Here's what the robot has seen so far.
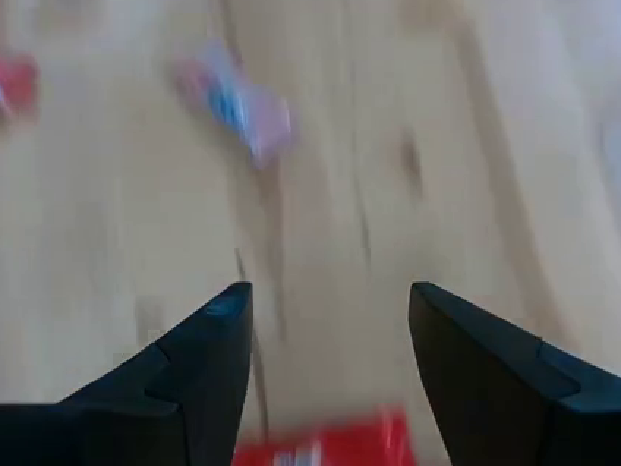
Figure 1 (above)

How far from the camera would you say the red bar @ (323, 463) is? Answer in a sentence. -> The distance from the camera to the red bar @ (323, 463) is 16.8 cm.
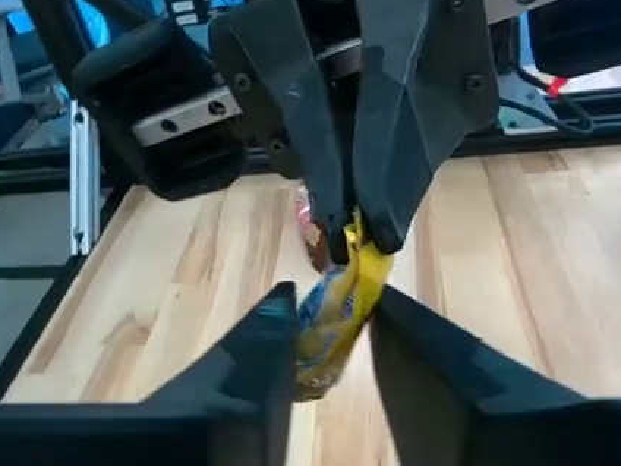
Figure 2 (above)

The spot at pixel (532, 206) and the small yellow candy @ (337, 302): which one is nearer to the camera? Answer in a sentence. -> Of the spot at pixel (532, 206) and the small yellow candy @ (337, 302), the one in front from the camera's view is the small yellow candy @ (337, 302).
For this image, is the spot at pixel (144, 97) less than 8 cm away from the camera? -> No
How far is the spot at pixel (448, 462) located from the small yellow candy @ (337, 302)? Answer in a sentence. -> distance from the spot at pixel (448, 462) to the small yellow candy @ (337, 302) is roughly 3.4 cm
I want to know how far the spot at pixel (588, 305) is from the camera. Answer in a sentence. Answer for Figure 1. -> The z-distance from the camera to the spot at pixel (588, 305) is 20.8 cm.
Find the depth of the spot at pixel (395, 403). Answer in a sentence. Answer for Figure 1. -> The camera sees the spot at pixel (395, 403) at a depth of 19.0 cm.
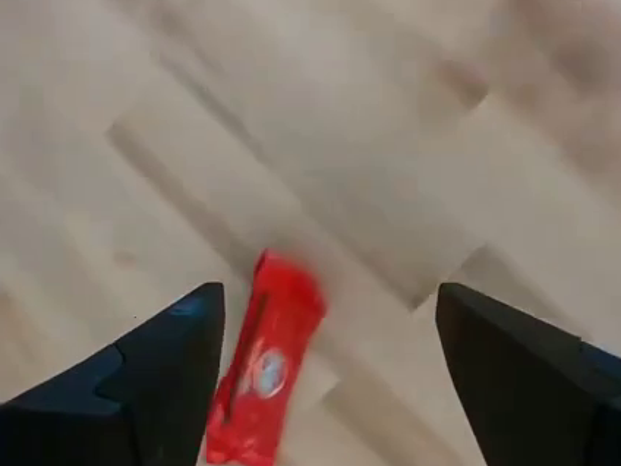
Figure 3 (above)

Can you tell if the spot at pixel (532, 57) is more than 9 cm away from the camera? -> Yes
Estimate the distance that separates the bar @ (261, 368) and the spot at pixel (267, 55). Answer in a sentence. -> The straight-line distance between the bar @ (261, 368) and the spot at pixel (267, 55) is 13.5 cm.
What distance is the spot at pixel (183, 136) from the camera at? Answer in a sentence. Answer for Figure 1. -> The depth at the spot at pixel (183, 136) is 20.5 cm.
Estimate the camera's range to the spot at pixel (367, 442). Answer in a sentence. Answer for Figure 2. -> The spot at pixel (367, 442) sits 27.3 cm from the camera.
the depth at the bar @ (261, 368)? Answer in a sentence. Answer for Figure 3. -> The bar @ (261, 368) sits 19.7 cm from the camera.
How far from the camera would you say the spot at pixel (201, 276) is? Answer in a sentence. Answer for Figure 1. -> Seen from the camera, the spot at pixel (201, 276) lies at a depth of 19.2 cm.
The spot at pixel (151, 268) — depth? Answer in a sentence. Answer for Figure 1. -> Measured from the camera, the spot at pixel (151, 268) is 19.1 cm away.
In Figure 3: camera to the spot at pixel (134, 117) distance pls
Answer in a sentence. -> From the lens, the spot at pixel (134, 117) is about 21.2 cm away.
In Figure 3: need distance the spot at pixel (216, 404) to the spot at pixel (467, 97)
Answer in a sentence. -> A string stretched from the spot at pixel (216, 404) to the spot at pixel (467, 97) would measure 17.1 cm.
